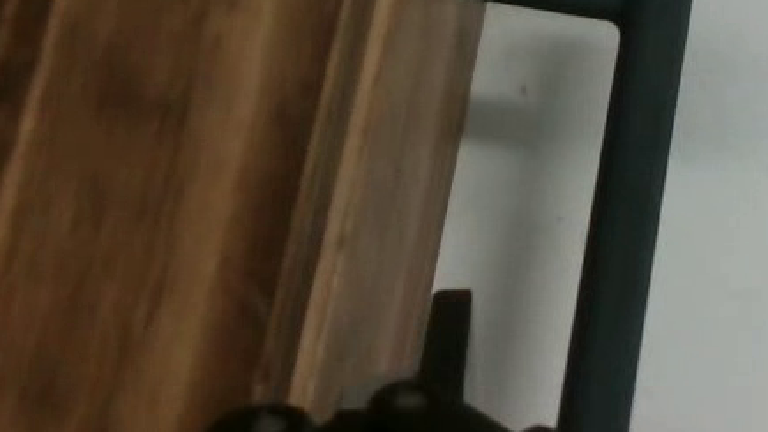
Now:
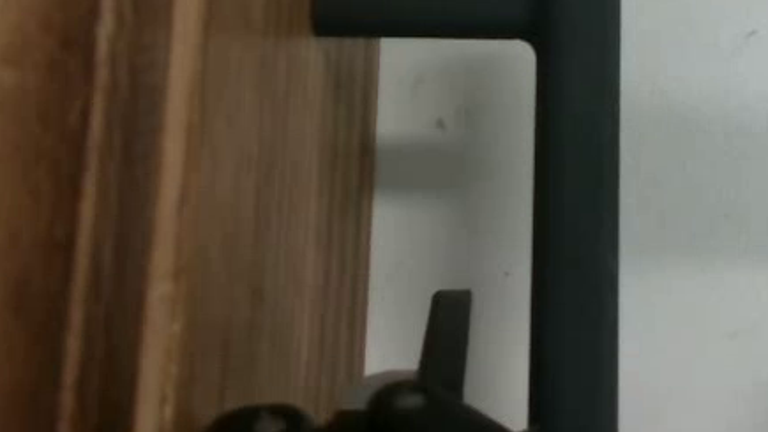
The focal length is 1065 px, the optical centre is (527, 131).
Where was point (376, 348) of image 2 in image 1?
[447, 261]
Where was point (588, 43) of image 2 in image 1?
[665, 29]
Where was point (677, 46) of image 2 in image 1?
[726, 56]
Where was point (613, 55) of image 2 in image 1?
[683, 41]
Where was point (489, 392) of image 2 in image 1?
[533, 311]
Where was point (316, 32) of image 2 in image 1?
out of view
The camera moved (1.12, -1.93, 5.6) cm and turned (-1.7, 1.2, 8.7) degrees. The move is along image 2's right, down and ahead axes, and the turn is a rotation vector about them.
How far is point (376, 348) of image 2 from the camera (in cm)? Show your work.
Same point in image 1: (447, 261)
Lens distortion: small
Corrected for the turn = (447, 261) rotated by (1.7, -1.2, -8.7) degrees = (443, 242)
Disparity in y = 242 - 348 = -106 px
Pixels from centre = 242 - 131 = 111 px
Depth = (focal length · move down - pixels from centre · move ahead) / disparity = (1065 · (-1.93) - 111 · 5.6) / (-106) = (-2055.45 - 621.6) / (-106) = -2677.05 / (-106) = 25.3 cm
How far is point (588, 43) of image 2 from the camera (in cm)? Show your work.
Same point in image 1: (665, 29)
Lens distortion: small
Corrected for the turn = (665, 29) rotated by (1.7, -1.2, -8.7) degrees = (623, -21)
Disparity in y = -21 - 43 = -64 px
Pixels from centre = -21 - 131 = -152 px
Depth = (focal length · move down - pixels from centre · move ahead) / disparity = (1065 · (-1.93) - (-152) · 5.6) / (-64) = (-2055.45 - (-851.2)) / (-64) = -1204.25 / (-64) = 18.8 cm
